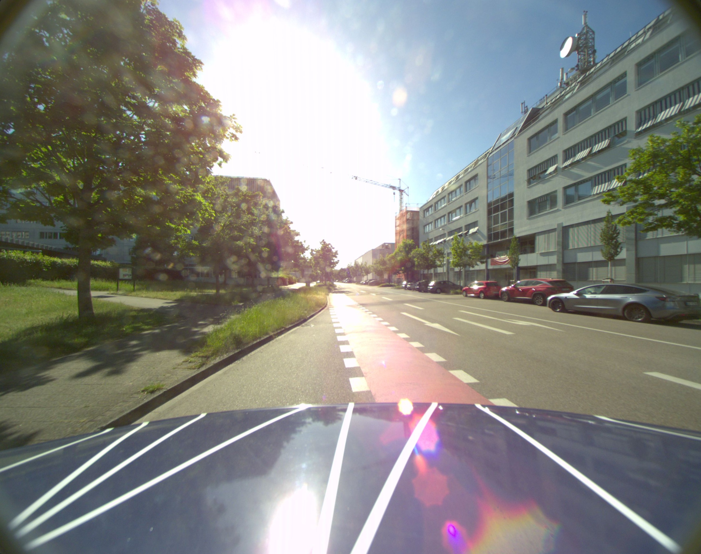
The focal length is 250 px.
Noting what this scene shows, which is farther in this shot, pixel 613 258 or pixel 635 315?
pixel 613 258

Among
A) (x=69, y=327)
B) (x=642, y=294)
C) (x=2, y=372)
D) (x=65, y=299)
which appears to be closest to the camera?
(x=2, y=372)

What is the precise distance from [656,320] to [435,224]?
145 ft

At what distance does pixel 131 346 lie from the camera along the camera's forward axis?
5.60m

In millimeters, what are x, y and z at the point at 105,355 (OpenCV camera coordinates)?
(-4996, 1526, 4986)

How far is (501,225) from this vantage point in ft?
104

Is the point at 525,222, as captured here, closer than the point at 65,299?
No

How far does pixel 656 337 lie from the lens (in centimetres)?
698

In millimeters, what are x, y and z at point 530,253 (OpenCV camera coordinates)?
(21637, -3153, 29863)

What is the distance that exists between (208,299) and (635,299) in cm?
1989

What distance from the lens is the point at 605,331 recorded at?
7.74m

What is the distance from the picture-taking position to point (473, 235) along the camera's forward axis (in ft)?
123

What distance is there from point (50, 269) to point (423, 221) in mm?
55641

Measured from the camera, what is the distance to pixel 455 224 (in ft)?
140

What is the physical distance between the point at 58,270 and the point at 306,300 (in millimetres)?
22168

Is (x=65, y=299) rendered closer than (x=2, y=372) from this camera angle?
No

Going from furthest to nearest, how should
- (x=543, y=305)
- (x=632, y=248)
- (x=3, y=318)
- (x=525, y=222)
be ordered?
(x=525, y=222) > (x=632, y=248) > (x=543, y=305) > (x=3, y=318)

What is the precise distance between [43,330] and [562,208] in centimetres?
3385

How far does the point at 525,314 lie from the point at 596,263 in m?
16.0

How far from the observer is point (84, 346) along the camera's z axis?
17.5 feet

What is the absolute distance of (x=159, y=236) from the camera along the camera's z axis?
923cm

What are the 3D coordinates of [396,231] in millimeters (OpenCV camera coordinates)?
(13058, -14133, 72218)

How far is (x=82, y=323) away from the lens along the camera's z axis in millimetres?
6714
